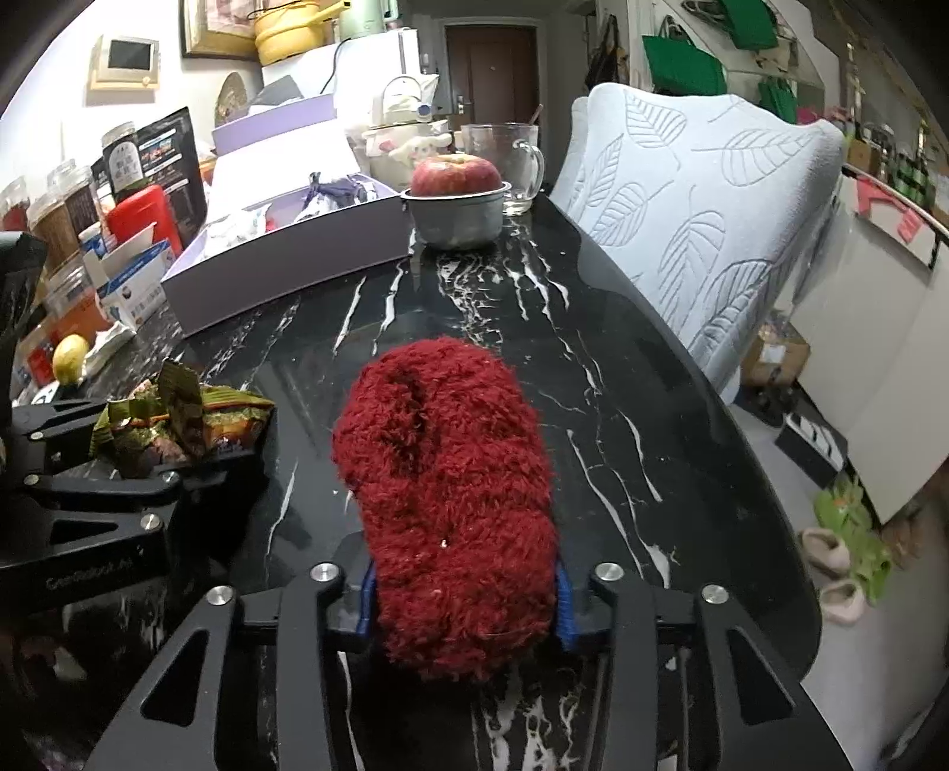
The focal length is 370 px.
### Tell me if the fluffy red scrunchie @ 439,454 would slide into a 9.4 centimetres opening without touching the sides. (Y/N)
Y

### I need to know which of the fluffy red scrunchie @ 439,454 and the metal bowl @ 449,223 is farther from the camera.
The metal bowl is further.

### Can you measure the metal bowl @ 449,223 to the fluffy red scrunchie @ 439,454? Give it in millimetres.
That's roughly 233 millimetres.

